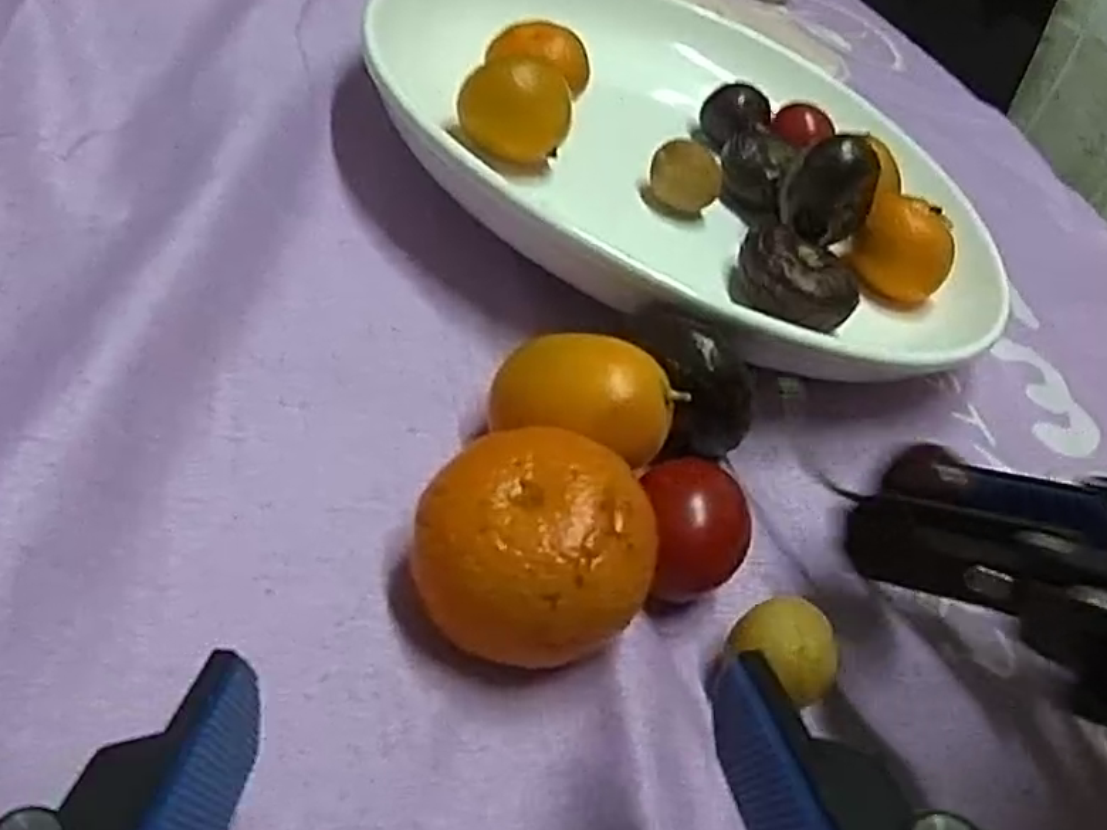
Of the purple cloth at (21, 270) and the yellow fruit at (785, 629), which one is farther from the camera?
the purple cloth

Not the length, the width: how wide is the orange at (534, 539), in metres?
That'd be about 0.043 m.

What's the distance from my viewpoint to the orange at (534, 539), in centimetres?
The depth is 14.6 cm.

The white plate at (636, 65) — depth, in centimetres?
36.3 cm, roughly.

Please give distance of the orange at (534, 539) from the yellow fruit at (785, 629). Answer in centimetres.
It comes to 5.8 cm.

